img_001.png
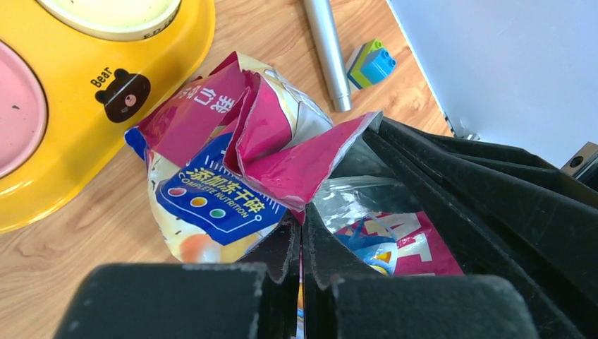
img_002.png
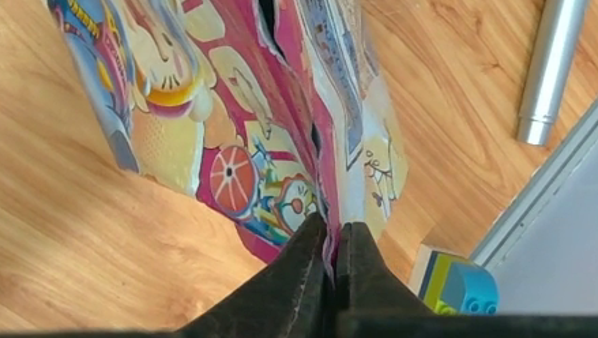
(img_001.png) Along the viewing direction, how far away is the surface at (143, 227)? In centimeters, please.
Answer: The camera is 32.4 cm from the surface at (143, 227).
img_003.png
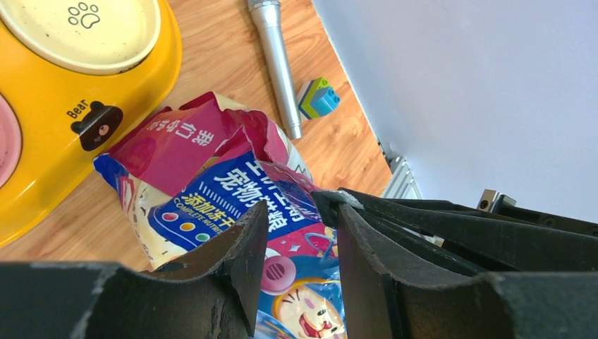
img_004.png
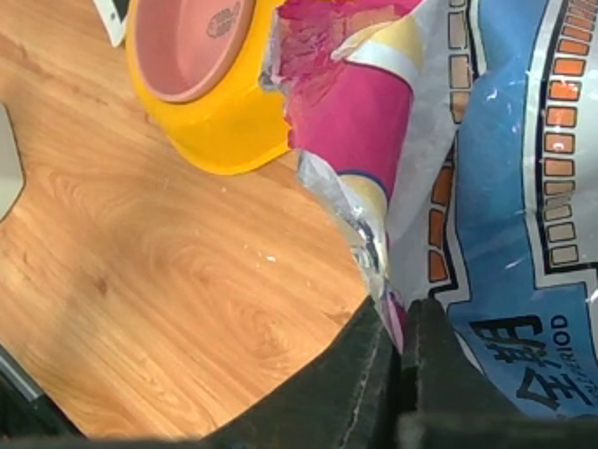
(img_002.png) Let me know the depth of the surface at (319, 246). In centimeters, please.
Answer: Approximately 12.5 cm.
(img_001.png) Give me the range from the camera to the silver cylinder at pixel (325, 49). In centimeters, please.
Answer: 42.0 cm.
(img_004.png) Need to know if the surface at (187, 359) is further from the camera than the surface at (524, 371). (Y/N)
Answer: Y
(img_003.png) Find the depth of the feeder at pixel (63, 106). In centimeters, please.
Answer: That's 27.4 cm.
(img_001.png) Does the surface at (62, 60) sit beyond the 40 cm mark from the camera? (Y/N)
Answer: N
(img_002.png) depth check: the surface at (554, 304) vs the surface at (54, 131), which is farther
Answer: The farther one is the surface at (554, 304).
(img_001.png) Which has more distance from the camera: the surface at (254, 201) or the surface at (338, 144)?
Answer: The surface at (254, 201) is further away.
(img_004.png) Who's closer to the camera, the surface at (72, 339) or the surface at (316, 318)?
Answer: The nearer one is the surface at (316, 318).
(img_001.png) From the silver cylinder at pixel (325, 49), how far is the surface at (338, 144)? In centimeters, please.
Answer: approx 34.5 cm
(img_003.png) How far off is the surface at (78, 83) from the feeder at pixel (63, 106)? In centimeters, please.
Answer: Looks like 2.6 cm.
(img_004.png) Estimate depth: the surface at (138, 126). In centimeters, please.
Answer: About 62.6 cm.
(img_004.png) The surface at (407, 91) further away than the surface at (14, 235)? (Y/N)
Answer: N
